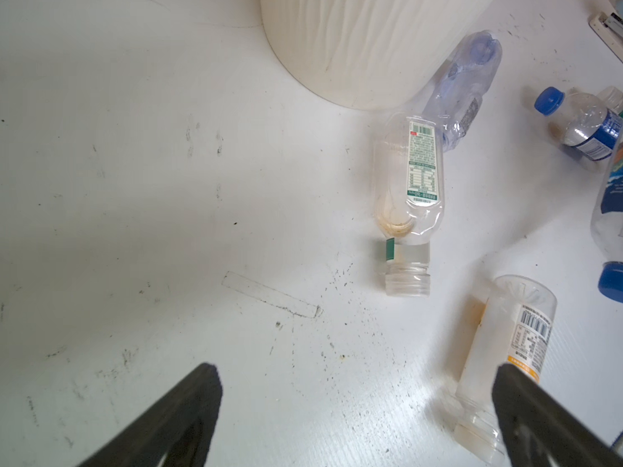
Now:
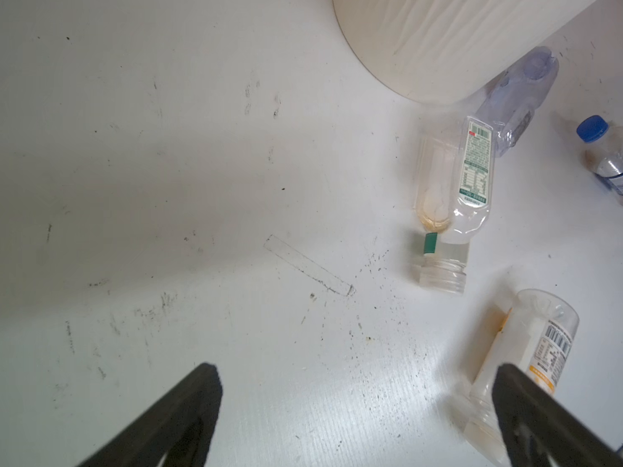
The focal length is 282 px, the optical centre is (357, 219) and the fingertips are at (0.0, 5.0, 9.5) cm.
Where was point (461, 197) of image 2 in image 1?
[410, 199]
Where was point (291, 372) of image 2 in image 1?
[264, 405]
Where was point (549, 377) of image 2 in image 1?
[530, 365]
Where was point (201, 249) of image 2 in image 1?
[157, 299]
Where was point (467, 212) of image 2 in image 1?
[419, 212]
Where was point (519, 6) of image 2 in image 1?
[425, 3]
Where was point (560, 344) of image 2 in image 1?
[538, 328]
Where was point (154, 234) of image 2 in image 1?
[108, 293]
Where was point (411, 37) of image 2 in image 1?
[335, 52]
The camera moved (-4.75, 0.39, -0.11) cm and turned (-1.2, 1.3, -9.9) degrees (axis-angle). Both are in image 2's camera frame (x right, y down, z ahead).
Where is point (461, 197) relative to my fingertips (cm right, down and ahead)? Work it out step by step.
Match in image 1: (410, 199)
Lens distortion: small
Without the rotation = (410, 199) rotated by (1.2, -1.3, 9.9) degrees = (407, 202)
Parallax in x = 407 - 461 = -54 px
Pixels from centre = 407 - 357 = 50 px
Depth = (focal length * move right - pixels from centre * move ahead) / parallax = (282 * (-4.75) - 50 * (-0.11)) / (-54) = (-1339.5 - (-5.5)) / (-54) = -1334 / (-54) = 24.7 cm
Right of the camera = (x - centre x) * depth / focal length = (461 - 357) * 24.7 / 282 = 9.1 cm
Down from the camera = (y - centre y) * depth / focal length = (197 - 219) * 24.7 / 282 = -1.9 cm
Offset = (right, down, depth) - fingertips = (9.1, -1.9, 24.7) - (0.0, 5.0, 9.5) = (9.1, -6.9, 15.2) cm
Would the fingertips close on that exact spot? no
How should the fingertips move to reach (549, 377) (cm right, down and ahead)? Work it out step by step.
Match in image 1: (530, 365)
Lens distortion: small
Without the rotation = (530, 365) rotated by (1.2, -1.3, 9.9) degrees = (493, 382)
Parallax in x = 493 - 549 = -56 px
Pixels from centre = 493 - 357 = 136 px
Depth = (focal length * move right - pixels from centre * move ahead) / parallax = (282 * (-4.75) - 136 * (-0.11)) / (-56) = (-1339.5 - (-14.96)) / (-56) = -1324.54 / (-56) = 23.7 cm
Right of the camera ≈ 16.2 cm
Down from the camera ≈ 12.5 cm
Offset = (right, down, depth) - fingertips = (16.2, 12.5, 23.7) - (0.0, 5.0, 9.5) = (16.2, 7.5, 14.2) cm
Would the fingertips close on that exact spot? no
